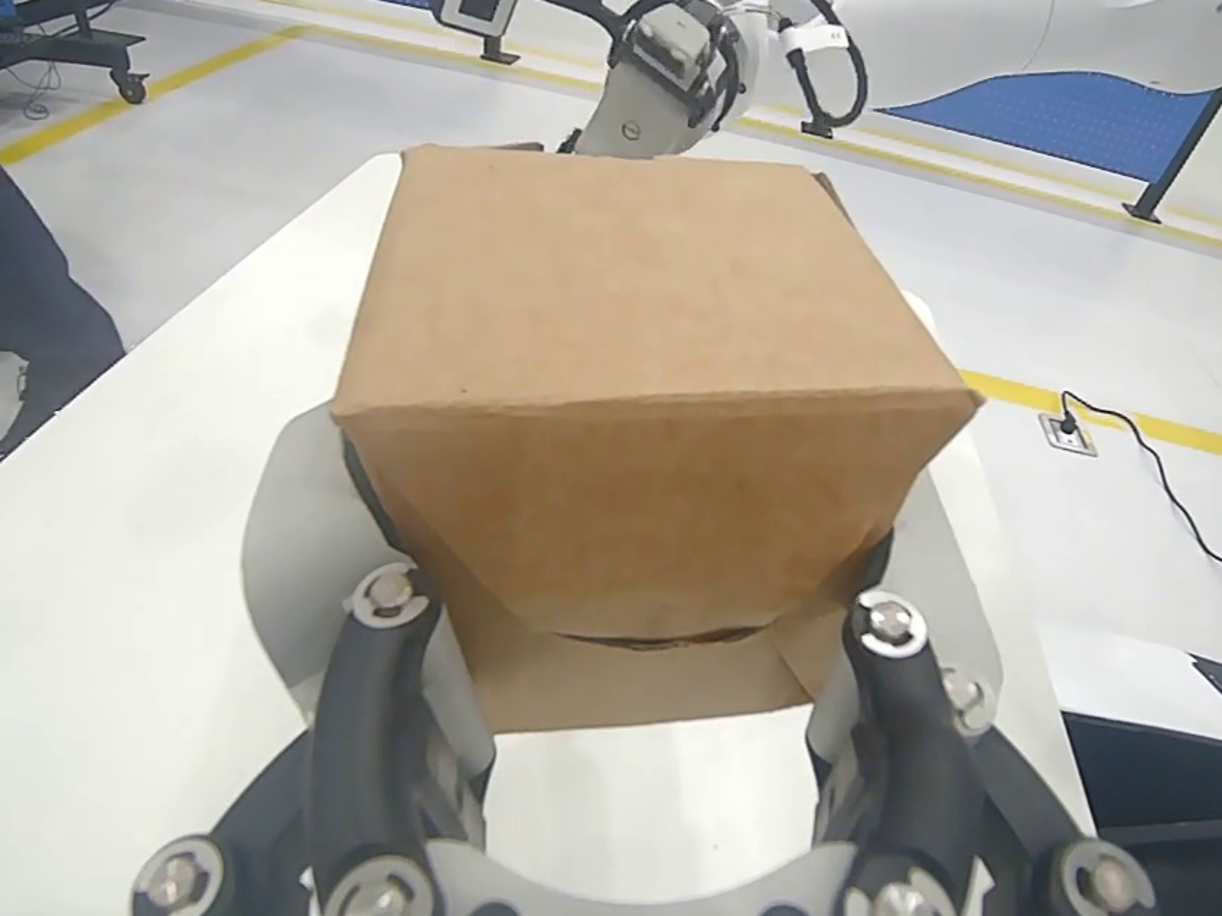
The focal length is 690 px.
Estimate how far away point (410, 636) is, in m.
0.084
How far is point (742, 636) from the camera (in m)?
0.117
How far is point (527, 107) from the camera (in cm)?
259.3
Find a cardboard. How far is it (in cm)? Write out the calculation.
Position in the image: (639, 406)
Opposite edges: (347, 433), (927, 460)
Size in the image = √((927 - 347)² + (460 - 433)²) = 581 px
Actual size ≈ 7.3 cm
Depth = focal length · actual size / size in the image = 690 · 7.3 / 581 = 8.7 cm
